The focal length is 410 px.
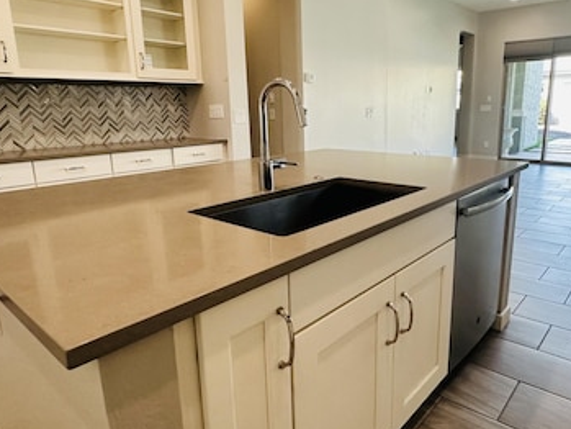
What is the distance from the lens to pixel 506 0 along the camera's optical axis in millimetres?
6813

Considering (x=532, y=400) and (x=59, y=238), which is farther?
(x=532, y=400)

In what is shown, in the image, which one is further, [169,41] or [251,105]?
[251,105]

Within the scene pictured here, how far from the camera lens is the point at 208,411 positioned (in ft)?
2.62

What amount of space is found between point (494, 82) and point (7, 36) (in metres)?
7.93

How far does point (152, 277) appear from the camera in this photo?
78 cm

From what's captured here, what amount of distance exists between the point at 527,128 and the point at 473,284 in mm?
7665

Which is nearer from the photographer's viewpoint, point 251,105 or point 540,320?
point 540,320

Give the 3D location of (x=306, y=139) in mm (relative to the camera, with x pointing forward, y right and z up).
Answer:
(4311, 252, 788)

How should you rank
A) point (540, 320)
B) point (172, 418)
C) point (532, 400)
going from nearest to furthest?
point (172, 418) < point (532, 400) < point (540, 320)

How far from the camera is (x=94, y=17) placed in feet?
11.1

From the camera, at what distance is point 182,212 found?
1.26 meters

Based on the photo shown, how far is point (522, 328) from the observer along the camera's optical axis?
2.24 metres

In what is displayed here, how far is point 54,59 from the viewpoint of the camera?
3.25 m

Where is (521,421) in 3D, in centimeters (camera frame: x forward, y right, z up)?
(160, 94, -82)

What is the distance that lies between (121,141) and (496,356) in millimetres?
3270

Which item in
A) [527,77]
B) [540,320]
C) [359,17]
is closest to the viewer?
[540,320]

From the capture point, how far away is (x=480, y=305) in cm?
189

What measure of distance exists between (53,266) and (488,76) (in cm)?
883

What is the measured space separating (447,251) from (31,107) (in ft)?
10.4

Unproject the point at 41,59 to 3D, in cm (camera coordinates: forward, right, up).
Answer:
(320, -179, 116)

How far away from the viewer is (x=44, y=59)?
3218 millimetres

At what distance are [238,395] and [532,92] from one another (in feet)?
29.2
